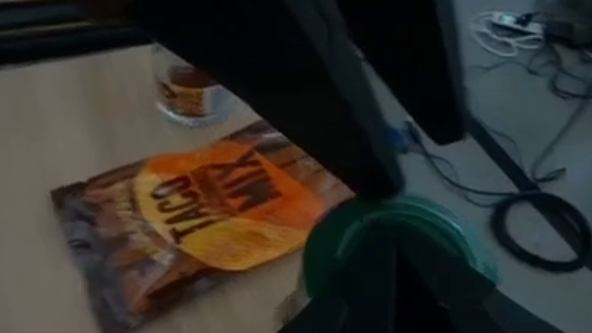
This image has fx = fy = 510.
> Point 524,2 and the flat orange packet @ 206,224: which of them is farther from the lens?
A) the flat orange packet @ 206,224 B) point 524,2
B
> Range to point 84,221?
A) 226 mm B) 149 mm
A
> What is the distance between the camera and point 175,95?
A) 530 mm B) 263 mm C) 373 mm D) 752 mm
B
